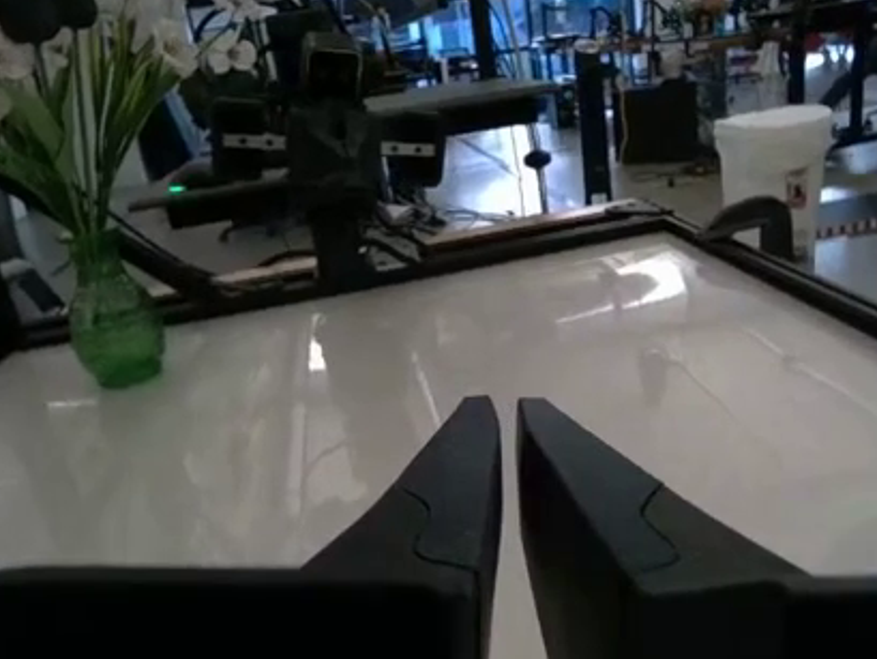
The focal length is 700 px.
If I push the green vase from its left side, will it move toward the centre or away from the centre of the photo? Toward the centre.
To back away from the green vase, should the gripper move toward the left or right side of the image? Right.
